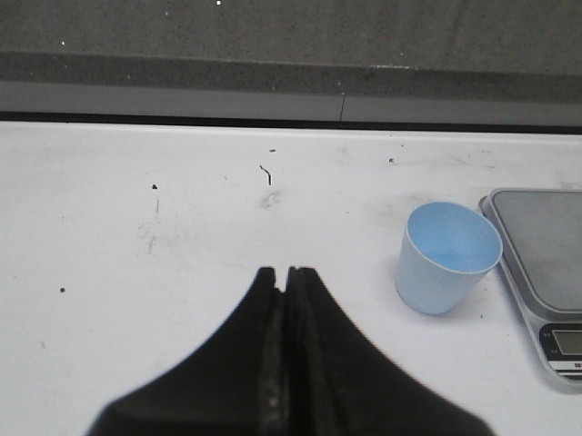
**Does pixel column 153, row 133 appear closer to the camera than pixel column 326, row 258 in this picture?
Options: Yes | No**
No

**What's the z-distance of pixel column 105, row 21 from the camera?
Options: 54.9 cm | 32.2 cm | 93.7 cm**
54.9 cm

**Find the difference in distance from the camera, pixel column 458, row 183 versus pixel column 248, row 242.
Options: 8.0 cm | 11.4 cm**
8.0 cm

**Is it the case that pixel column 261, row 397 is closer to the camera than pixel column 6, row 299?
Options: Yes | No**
Yes

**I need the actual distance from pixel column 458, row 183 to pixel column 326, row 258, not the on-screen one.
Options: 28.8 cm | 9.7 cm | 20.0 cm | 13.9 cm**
20.0 cm

